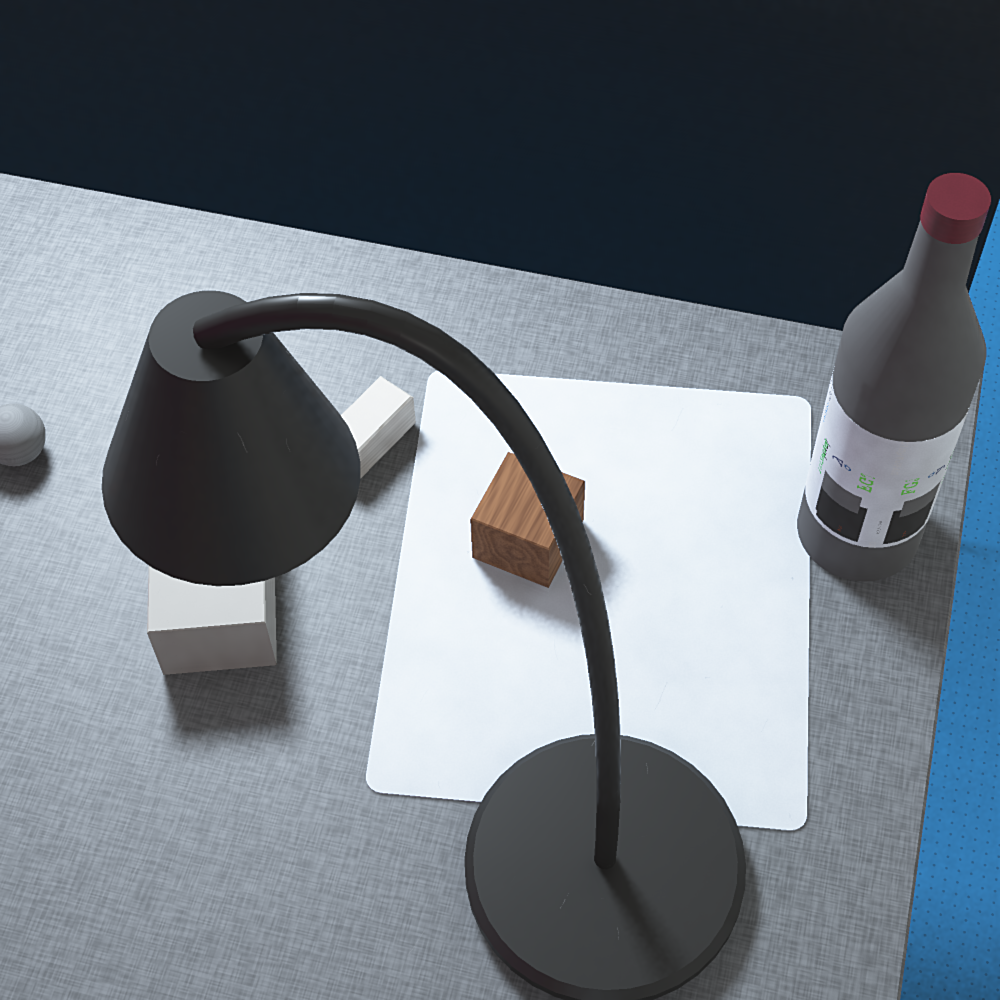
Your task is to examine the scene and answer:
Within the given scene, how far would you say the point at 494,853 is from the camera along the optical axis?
95.5cm

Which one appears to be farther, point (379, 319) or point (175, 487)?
point (175, 487)

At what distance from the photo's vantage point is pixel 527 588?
106.5cm

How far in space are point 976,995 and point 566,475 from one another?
0.785 m

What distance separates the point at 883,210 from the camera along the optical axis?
1.424 meters

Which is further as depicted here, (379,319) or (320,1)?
(320,1)

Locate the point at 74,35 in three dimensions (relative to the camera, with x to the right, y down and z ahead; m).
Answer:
(-0.363, -0.396, 1.492)

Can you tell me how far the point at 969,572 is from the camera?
1795mm

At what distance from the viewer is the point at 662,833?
960 millimetres

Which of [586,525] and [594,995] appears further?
[586,525]

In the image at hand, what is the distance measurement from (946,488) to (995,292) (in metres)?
0.963

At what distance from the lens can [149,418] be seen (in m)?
0.625

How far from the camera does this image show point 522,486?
104.9cm

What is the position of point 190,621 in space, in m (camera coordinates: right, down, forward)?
(-0.176, 0.069, 0.996)

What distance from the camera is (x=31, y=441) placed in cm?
109.6

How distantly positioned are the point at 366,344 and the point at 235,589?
23.3 centimetres

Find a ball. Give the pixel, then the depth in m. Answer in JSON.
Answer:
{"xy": [20, 434], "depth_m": 1.091}

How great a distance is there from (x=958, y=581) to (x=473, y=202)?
2.136 ft
